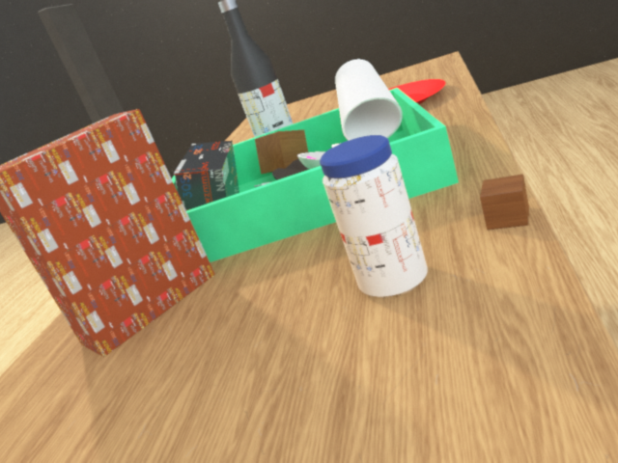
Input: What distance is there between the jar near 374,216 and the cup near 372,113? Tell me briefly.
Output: My estimate is 37.3 centimetres.
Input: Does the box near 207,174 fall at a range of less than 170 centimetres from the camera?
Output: yes
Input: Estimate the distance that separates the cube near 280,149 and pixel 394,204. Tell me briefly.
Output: Around 41.9 centimetres, point to point.
